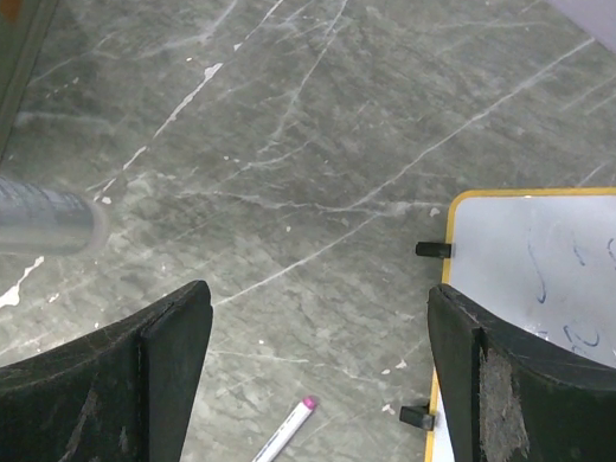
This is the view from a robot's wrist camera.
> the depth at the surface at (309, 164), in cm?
45.6
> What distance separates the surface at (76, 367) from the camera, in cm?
7.9
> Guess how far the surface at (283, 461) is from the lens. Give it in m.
0.416
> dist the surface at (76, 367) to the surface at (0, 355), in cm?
44.8
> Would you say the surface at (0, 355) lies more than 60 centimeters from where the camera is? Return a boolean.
false
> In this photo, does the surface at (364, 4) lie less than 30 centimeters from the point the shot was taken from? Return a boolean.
false
